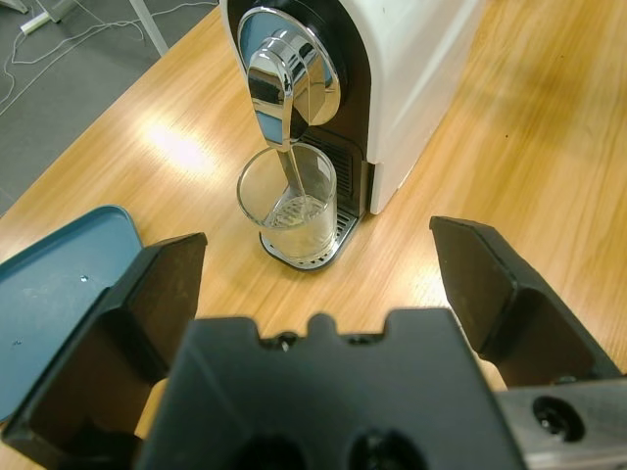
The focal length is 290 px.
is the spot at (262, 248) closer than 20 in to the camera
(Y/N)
Y
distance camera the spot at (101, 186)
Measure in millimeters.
Approximately 364 mm
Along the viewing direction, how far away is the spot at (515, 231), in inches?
Approximately 11.3 in
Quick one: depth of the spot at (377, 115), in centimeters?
Approximately 16.3 cm
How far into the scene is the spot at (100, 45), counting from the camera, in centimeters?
Approximately 174.7 cm
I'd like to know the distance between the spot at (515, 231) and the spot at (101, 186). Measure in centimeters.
Approximately 48.0 cm
